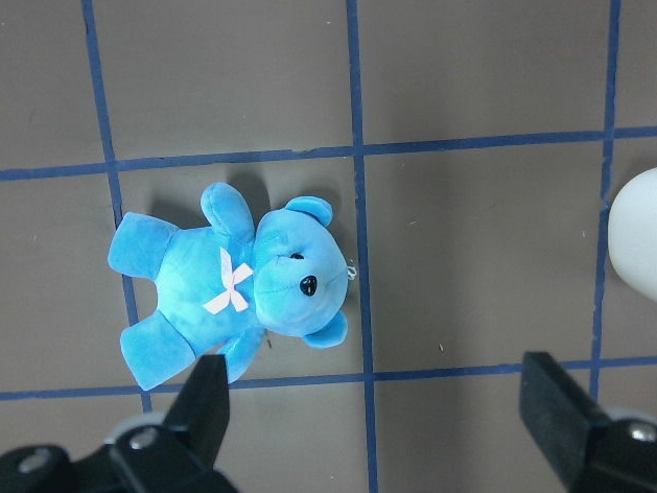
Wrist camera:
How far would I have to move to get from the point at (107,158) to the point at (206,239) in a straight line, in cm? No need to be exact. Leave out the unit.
14
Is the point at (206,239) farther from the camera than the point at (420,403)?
Nope
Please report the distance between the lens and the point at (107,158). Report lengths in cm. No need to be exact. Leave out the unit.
47
